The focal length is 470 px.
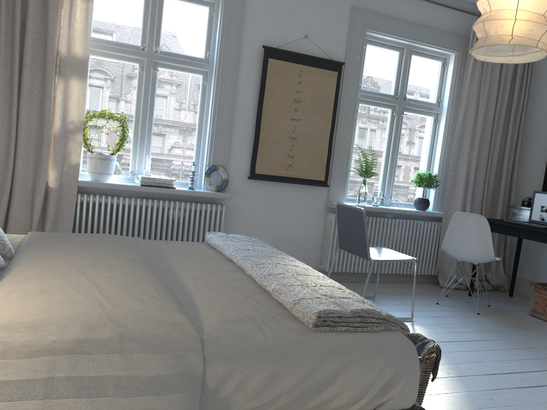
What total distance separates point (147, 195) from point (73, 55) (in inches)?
45.7

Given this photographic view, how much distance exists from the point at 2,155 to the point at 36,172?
0.24m

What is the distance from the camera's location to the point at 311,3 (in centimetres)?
414

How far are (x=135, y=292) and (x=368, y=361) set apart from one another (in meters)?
0.73

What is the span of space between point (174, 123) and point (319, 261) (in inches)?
72.1

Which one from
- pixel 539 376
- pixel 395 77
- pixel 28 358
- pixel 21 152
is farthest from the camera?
pixel 395 77

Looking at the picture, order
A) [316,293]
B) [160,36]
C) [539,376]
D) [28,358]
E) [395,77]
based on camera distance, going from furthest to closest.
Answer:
[395,77]
[160,36]
[539,376]
[316,293]
[28,358]

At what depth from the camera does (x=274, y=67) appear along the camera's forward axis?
405 cm

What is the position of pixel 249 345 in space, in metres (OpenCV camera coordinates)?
(-0.07, 0.36, 1.30)

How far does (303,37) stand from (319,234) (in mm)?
1775

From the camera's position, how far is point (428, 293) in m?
4.45

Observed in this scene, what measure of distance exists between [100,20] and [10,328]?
317 cm

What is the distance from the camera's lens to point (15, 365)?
3.45 ft

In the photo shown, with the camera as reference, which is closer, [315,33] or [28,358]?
[28,358]

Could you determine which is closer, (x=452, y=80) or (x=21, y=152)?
(x=21, y=152)

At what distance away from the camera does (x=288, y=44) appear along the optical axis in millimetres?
4118

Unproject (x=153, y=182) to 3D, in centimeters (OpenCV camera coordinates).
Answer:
(-94, -24, 371)

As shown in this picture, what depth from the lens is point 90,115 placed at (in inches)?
143

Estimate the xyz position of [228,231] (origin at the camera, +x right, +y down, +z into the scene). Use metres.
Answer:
(-0.40, 0.16, 4.15)

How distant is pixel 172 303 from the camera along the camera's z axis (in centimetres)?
142

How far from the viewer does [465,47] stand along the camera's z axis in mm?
4754

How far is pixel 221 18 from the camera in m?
3.88

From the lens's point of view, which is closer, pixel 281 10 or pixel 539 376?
pixel 539 376
